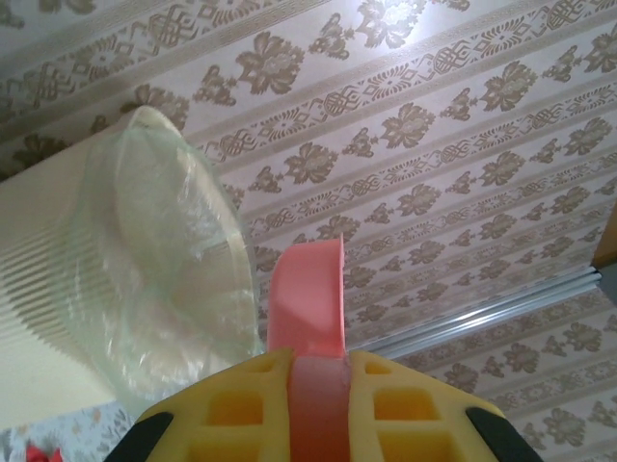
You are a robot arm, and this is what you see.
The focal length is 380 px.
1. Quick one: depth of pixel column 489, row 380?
The distance between the lens and pixel column 489, row 380 is 0.801 m.
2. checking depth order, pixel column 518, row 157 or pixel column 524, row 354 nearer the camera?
Checking pixel column 518, row 157 against pixel column 524, row 354, the one with less depth is pixel column 518, row 157.
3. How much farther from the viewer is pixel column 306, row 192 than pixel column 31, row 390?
Behind pixel column 31, row 390, at a greater camera distance, sits pixel column 306, row 192, by 0.218 m.
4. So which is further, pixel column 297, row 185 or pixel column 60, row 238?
Comparing how far pixel column 297, row 185 and pixel column 60, row 238 are from the camera, the farther is pixel column 297, row 185.
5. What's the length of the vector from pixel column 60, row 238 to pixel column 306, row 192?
From pixel column 60, row 238 to pixel column 306, row 192 it is 0.329 m.
